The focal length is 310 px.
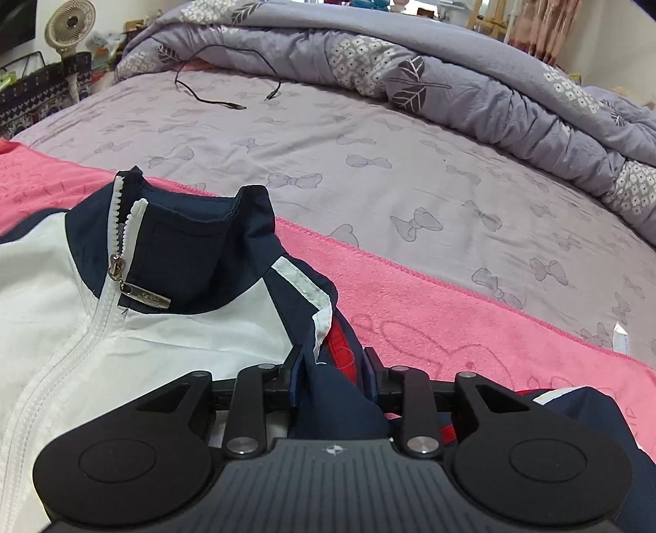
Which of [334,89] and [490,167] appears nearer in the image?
[490,167]

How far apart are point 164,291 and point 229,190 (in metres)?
0.154

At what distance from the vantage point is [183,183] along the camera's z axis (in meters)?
0.261

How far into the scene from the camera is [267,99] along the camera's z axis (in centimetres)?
46.7

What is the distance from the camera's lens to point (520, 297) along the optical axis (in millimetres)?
236

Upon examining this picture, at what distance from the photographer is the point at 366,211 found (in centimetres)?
27.4

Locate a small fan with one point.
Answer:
[69,24]

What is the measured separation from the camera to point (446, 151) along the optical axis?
429 millimetres

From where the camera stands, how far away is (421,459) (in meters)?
0.053

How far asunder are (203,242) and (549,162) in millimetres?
624

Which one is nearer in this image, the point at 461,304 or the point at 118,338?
the point at 118,338

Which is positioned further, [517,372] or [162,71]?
[162,71]

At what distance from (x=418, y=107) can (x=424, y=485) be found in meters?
0.611

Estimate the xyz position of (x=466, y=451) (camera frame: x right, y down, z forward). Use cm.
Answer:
(2.7, 3.4, 5.1)

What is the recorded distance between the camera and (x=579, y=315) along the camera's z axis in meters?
0.232

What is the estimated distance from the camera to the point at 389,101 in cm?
53.8

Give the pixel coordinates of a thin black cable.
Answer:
(213, 100)

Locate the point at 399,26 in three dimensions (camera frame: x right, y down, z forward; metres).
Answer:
(0.129, -0.513, 0.444)

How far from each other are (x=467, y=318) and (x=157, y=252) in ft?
0.648
